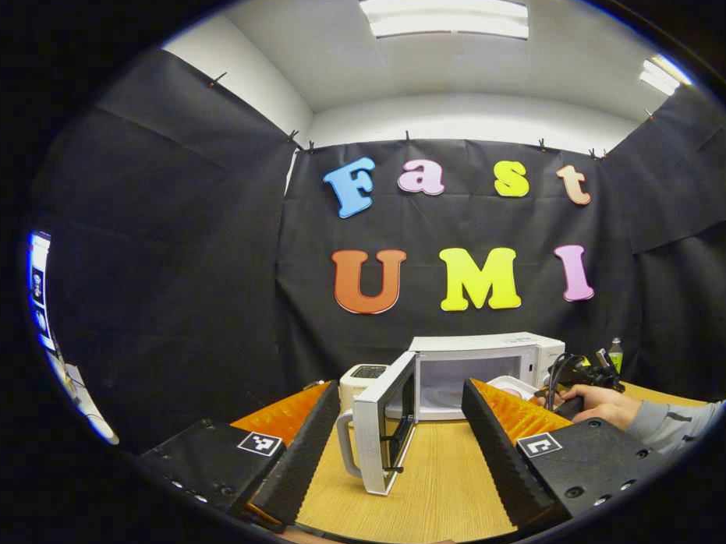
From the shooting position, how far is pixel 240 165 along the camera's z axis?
87.6 cm

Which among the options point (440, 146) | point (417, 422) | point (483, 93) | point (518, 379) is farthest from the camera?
point (483, 93)

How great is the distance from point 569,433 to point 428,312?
2.961 feet

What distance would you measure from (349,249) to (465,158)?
761mm

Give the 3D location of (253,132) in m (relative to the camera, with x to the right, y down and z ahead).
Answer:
(-0.549, -0.725, 0.905)

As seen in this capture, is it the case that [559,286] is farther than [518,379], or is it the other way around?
[559,286]

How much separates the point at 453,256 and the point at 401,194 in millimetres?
397

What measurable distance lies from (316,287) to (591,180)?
1.510 m

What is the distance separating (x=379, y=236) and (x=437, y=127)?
130.7cm

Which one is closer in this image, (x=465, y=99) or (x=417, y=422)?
(x=417, y=422)

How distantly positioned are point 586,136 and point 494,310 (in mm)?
1774

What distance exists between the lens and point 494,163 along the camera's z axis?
99.7 cm

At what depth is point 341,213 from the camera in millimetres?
1101

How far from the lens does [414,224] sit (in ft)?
3.362

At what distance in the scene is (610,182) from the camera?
28.58 inches

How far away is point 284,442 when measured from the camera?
7.5 centimetres

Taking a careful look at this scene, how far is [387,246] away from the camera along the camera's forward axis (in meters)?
1.026

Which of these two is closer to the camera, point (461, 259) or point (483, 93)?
point (461, 259)

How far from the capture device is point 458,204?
998 millimetres

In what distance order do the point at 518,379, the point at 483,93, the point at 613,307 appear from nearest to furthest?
the point at 518,379 < the point at 613,307 < the point at 483,93

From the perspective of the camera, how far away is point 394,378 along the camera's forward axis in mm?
347

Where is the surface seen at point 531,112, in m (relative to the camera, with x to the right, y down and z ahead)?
(1.318, -1.577, 1.316)

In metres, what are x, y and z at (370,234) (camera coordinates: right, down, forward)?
(0.030, -0.183, 1.052)
